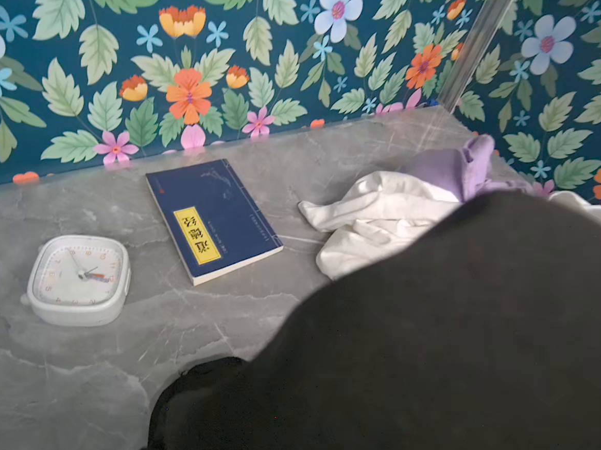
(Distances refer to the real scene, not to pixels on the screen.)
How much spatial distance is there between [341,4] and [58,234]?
524 mm

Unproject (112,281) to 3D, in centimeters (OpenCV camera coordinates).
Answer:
(-20.9, 5.9, 36.9)

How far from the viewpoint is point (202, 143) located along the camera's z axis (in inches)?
23.94

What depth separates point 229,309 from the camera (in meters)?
0.41

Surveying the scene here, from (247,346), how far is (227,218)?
17.4 cm

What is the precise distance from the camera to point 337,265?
1.407ft

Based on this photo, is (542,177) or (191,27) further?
(542,177)

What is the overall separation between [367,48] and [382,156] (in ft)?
0.61

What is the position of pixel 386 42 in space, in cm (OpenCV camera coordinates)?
(15.6, -31.4, 66.7)

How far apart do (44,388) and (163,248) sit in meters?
0.19

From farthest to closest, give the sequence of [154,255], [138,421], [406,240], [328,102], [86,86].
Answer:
[328,102]
[86,86]
[154,255]
[406,240]
[138,421]

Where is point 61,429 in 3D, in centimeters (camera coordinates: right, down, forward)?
(-22.3, 17.9, 30.0)

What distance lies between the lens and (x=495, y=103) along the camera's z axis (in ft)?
2.51

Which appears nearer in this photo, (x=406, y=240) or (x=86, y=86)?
(x=406, y=240)

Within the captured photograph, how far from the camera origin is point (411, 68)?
0.74m

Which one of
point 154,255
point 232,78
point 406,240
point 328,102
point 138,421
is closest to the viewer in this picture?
point 138,421

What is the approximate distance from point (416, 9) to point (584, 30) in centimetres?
27.2

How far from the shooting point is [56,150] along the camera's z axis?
49.5 centimetres

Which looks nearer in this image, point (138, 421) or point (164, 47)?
point (138, 421)

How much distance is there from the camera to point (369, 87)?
2.353 ft

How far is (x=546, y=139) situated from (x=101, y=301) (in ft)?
2.62

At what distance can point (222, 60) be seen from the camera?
534 mm

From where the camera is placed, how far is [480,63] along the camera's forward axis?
0.78 meters
